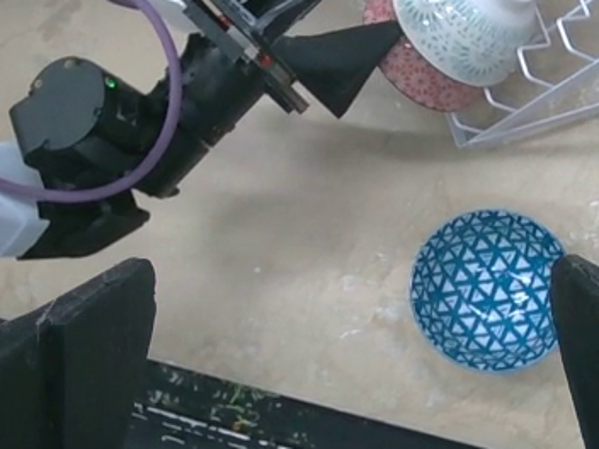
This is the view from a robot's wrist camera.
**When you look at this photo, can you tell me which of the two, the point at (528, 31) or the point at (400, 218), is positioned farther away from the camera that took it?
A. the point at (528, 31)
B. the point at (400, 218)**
B.

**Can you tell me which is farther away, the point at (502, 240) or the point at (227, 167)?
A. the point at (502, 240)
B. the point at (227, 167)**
B.

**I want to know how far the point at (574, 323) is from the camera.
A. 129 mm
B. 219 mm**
A.

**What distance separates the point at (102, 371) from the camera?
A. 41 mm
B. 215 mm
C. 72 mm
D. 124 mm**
D.

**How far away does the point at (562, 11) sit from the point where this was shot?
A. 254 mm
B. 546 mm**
B.

